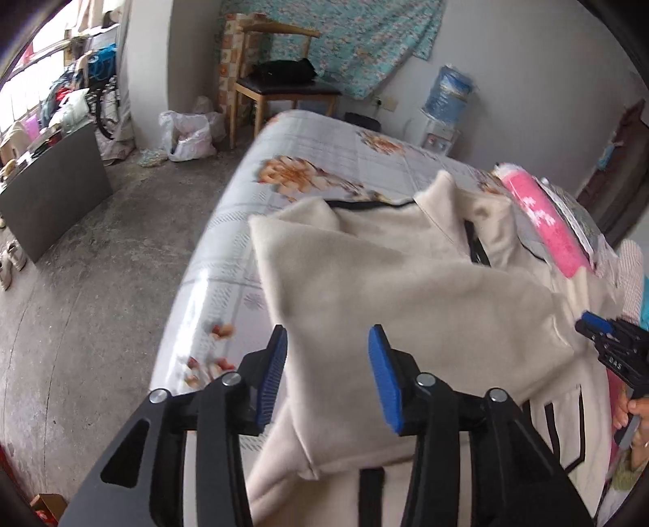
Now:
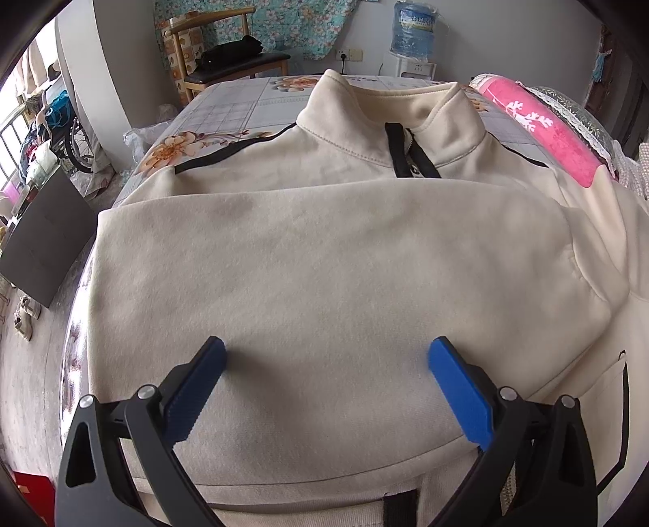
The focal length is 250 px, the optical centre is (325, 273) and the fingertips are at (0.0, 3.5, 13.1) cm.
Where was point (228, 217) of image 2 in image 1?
[390, 265]
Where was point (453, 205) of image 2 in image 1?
[500, 284]
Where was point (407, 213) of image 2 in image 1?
[481, 285]
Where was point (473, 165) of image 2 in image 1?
[506, 259]
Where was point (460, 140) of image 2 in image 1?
[503, 241]
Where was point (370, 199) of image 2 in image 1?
[467, 273]
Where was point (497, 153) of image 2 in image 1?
[518, 251]
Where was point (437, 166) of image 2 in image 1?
[488, 257]
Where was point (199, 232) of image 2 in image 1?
[373, 270]
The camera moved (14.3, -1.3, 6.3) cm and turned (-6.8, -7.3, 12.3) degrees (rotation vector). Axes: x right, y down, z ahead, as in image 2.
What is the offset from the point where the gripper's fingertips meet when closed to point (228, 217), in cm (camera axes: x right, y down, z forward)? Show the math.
In image 1: (390, 265)
Lens distortion: small
Without the rotation = (390, 265) rotated by (6.8, 7.3, -12.3) degrees = (420, 216)
Shift in x = 420 - 228 = 192 px
Pixels from centre = 420 - 325 = 95 px
Depth = (focal length * move right - pixels from centre * move ahead) / shift = (250 * 14.3 - 95 * 6.3) / 192 = (3575 - 598.5) / 192 = 2976.5 / 192 = 15.5 cm
Right of the camera ~ -6.5 cm
Down from the camera ~ -3.8 cm
Offset = (right, down, depth) - fingertips = (-6.5, -3.8, 15.5) - (0.0, 3.5, 13.1) = (-6.5, -7.3, 2.4) cm
Between the fingers? no
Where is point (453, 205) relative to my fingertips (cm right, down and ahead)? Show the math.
In image 1: (500, 284)
Lens distortion: too large to triangulate
Depth ~ 14.2 cm
Right of the camera ~ 8.3 cm
Down from the camera ~ -4.4 cm
Offset = (right, down, depth) - fingertips = (8.3, -4.4, 14.2) - (0.0, 3.5, 13.1) = (8.3, -7.9, 1.1) cm
Between the fingers? no
